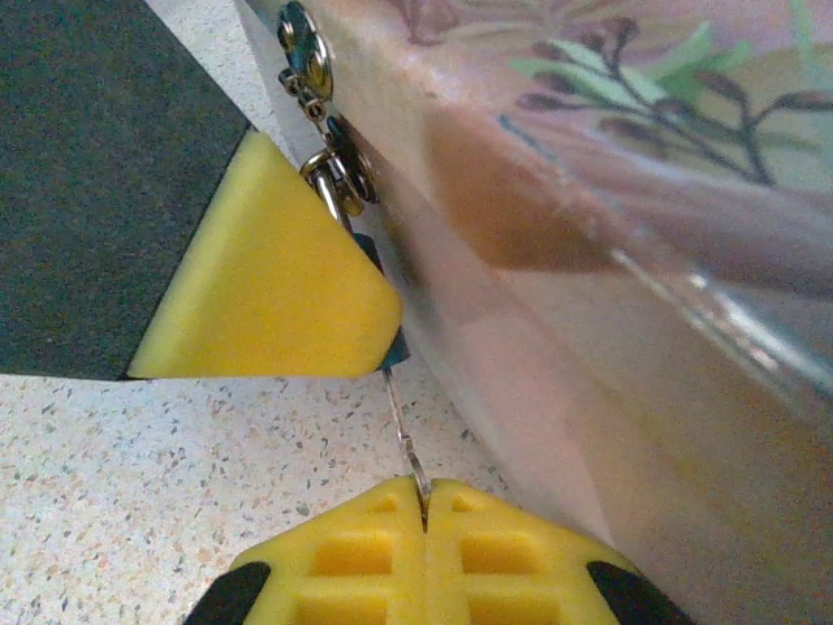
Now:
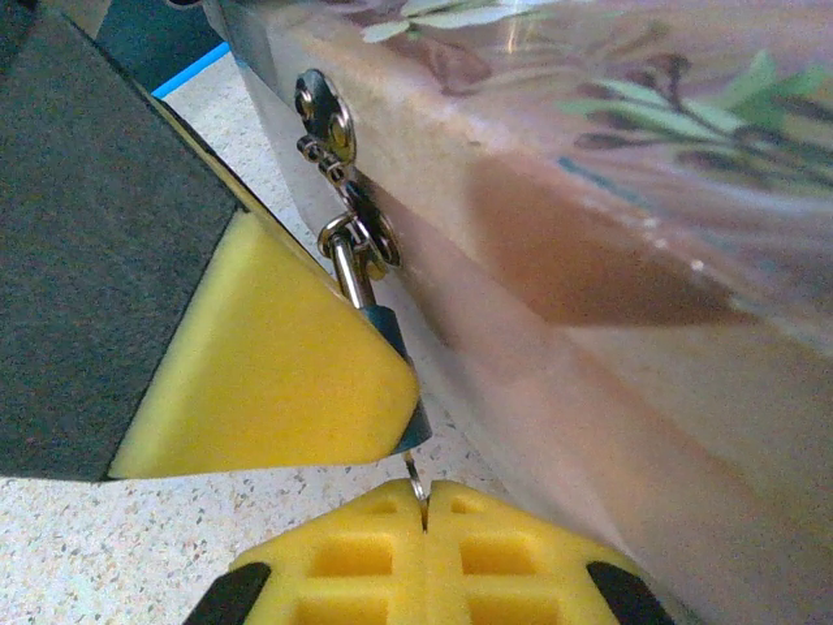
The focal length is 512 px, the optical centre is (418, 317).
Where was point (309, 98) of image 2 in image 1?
moved
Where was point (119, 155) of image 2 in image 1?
moved
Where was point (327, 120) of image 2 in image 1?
moved
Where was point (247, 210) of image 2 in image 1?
moved
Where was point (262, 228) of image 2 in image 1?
moved
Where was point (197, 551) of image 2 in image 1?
[174, 458]
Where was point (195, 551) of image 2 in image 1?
[173, 458]
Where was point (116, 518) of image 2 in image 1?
[77, 441]
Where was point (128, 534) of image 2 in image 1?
[93, 453]
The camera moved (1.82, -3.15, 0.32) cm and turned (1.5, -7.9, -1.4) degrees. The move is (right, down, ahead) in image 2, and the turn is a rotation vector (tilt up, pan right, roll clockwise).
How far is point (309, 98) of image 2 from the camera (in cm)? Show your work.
In image 1: it moved, so can't triangulate
Depth ≈ 8.4 cm
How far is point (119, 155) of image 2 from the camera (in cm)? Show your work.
In image 1: it moved, so can't triangulate
Depth ≈ 5.8 cm
